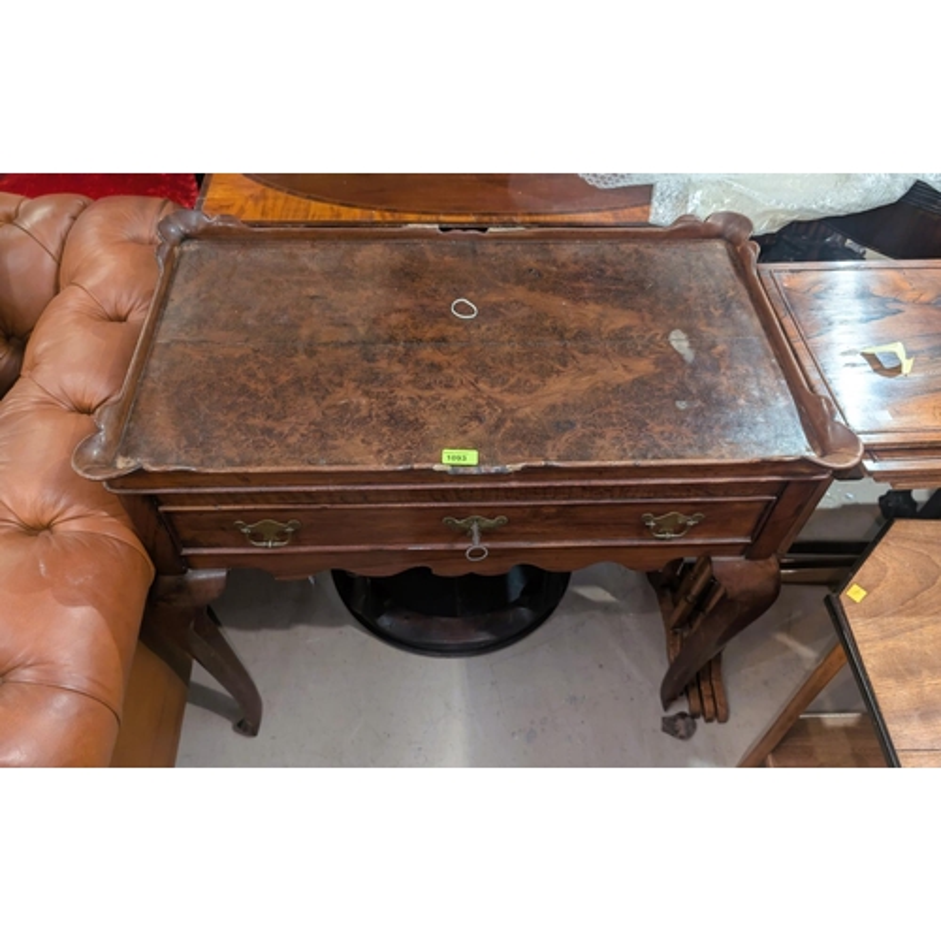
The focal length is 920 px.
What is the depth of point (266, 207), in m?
1.297
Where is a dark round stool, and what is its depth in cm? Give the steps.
Location: (452, 608)
Opposite edges: (349, 608), (558, 605)
Size in the image = sqrt((558 - 349)^2 + (608 - 605)^2) = 209 px
True size: about 34.2 cm
Depth = focal length * true size / size in the image = 920 * 34.2 / 209 = 150.5 cm
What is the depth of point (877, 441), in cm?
107.6
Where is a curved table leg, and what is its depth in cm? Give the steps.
Location: (204, 637)
Opposite edges: (166, 576), (258, 727)
Size in the image = sqrt((258 - 166)^2 + (727 - 576)^2) = 177 px
True size: about 21.9 cm
Depth = focal length * true size / size in the image = 920 * 21.9 / 177 = 113.8 cm
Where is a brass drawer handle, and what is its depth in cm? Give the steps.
Location: (270, 533)
Opposite edges: (239, 531), (300, 527)
Size in the image = sqrt((300 - 239)^2 + (531 - 527)^2) = 61 px
True size: about 6.7 cm
Depth = focal length * true size / size in the image = 920 * 6.7 / 61 = 101.0 cm
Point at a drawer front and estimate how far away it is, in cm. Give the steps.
Location: (465, 526)
Opposite edges: (172, 526), (765, 514)
Size in the image = sqrt((765 - 172)^2 + (526 - 514)^2) = 593 px
True size: about 66.6 cm
Depth = focal length * true size / size in the image = 920 * 66.6 / 593 = 103.3 cm
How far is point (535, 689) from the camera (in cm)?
146.1
